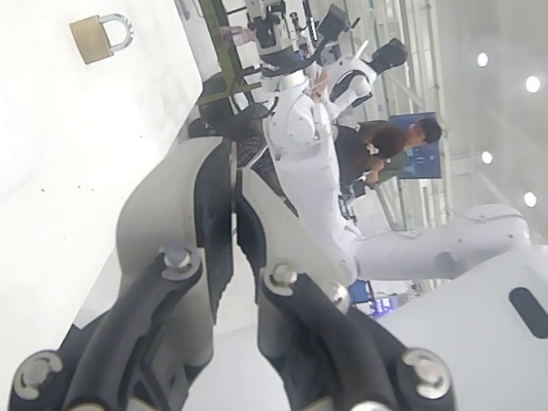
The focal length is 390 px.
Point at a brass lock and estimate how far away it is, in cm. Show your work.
Position in the image: (88, 33)
Endpoints: (97, 16), (110, 55)
Span in pixels = √((110 - 97)² + (55 - 16)²) = 41 px
Real span ≈ 4.2 cm
Depth = focal length · real span / span in pixels = 390 · 4.2 / 41 = 40.0 cm
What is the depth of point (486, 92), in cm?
480.0
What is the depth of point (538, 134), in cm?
437.6
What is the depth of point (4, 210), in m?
0.276
